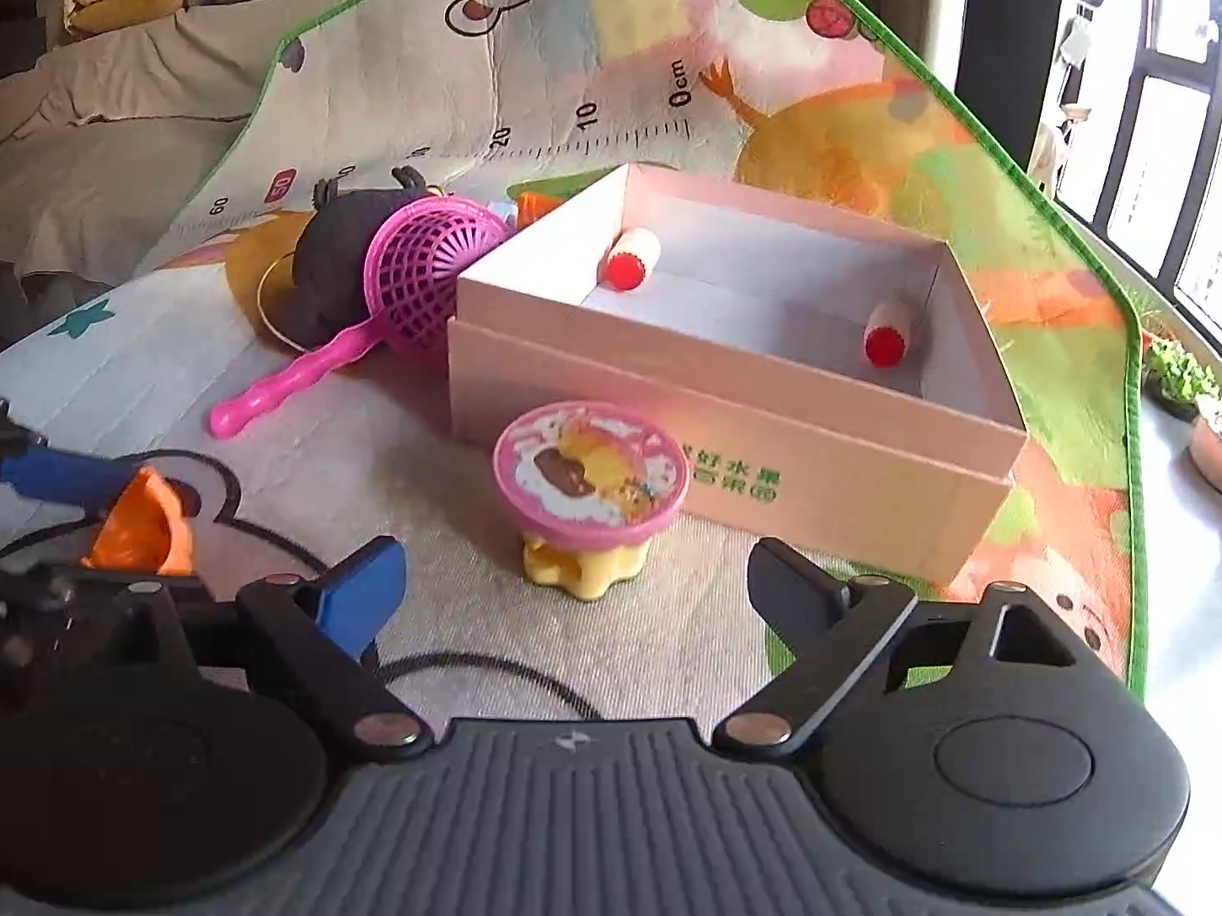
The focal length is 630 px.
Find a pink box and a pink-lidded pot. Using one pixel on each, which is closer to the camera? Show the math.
Pink box: at (776, 312), depth ≈ 34.9 cm
Pink-lidded pot: at (589, 475), depth ≈ 17.1 cm
Compare the depths: 17.1 < 34.9
Answer: pink-lidded pot
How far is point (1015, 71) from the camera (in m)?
0.79
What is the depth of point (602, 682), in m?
0.16
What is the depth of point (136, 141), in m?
1.04
